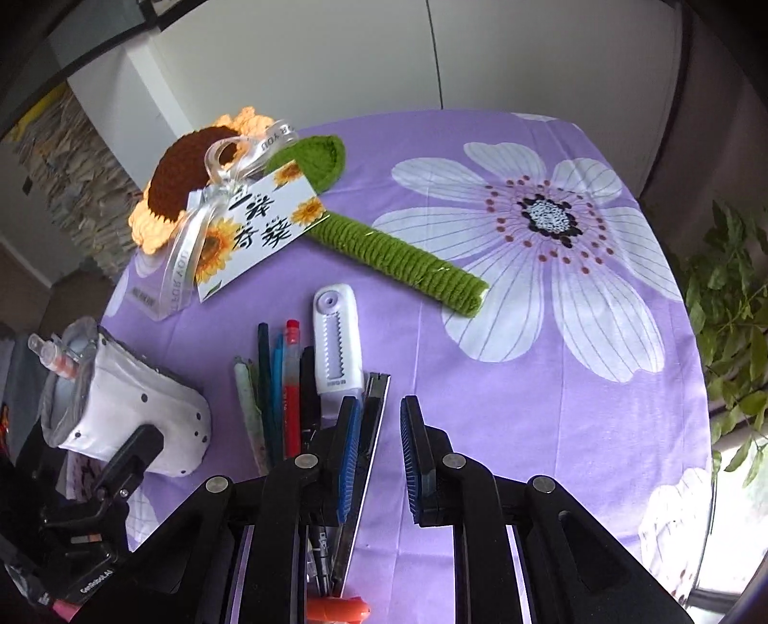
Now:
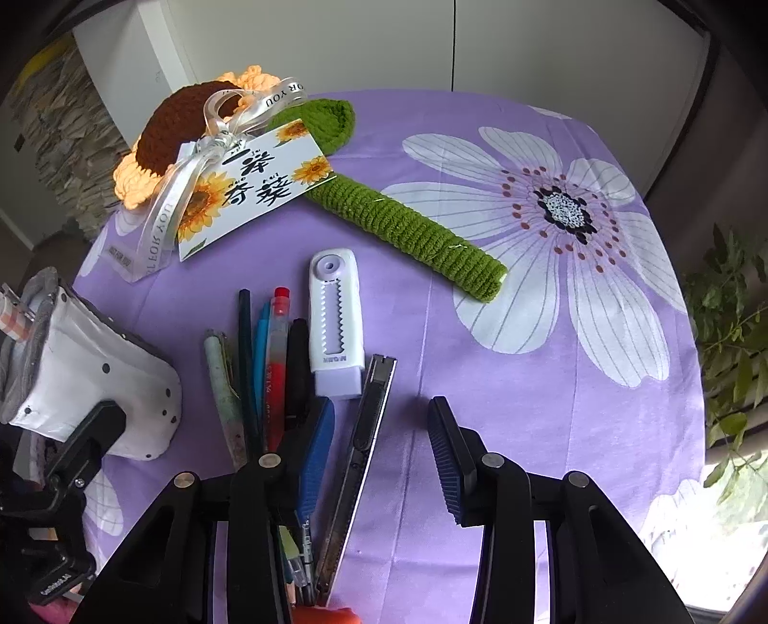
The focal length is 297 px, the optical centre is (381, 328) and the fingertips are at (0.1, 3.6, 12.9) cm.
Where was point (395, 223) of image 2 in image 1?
[384, 254]
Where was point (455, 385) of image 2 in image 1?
[445, 395]
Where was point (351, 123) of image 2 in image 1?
[342, 156]
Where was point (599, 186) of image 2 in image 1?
[584, 186]
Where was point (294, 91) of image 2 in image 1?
[286, 134]
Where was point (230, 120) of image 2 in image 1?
[231, 167]
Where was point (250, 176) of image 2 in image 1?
[255, 220]
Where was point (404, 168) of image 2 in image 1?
[393, 196]
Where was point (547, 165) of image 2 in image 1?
[531, 173]
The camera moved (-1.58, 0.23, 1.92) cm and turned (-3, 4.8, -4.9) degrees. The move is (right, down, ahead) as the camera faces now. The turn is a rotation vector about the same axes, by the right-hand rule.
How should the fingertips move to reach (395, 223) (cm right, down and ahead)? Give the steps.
Match in image 1: (384, 254)
Lens distortion: small
Without the rotation = (384, 254) rotated by (3, -4.8, 4.9) degrees = (366, 237)
Disparity in x = 366 - 395 = -29 px
Pixels from centre = 366 - 381 = -15 px
Depth = (focal length * move right - pixels from centre * move ahead) / disparity = (297 * (-1.58) - (-15) * 1.92) / (-29) = (-469.26 - (-28.8)) / (-29) = -440.46 / (-29) = 15.2 cm
Right of the camera: about 0.8 cm
Down from the camera: about -5.6 cm
Offset = (right, down, depth) - fingertips = (0.8, -5.6, 15.2) - (0.1, 3.6, 12.9) = (0.7, -9.2, 2.3) cm
Between the fingers? no
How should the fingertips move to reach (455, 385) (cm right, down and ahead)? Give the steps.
Match in image 1: (445, 395)
Lens distortion: small
Without the rotation = (445, 395) rotated by (3, -4.8, 4.9) degrees = (414, 382)
Disparity in x = 414 - 455 = -41 px
Pixels from centre = 414 - 381 = 33 px
Depth = (focal length * move right - pixels from centre * move ahead) / disparity = (297 * (-1.58) - 33 * 1.92) / (-41) = (-469.26 - 63.36) / (-41) = -532.62 / (-41) = 13.0 cm
Right of the camera: about 3.4 cm
Down from the camera: about 2.6 cm
Offset = (right, down, depth) - fingertips = (3.4, 2.6, 13.0) - (0.1, 3.6, 12.9) = (3.3, -1.0, 0.1) cm
Between the fingers? maybe
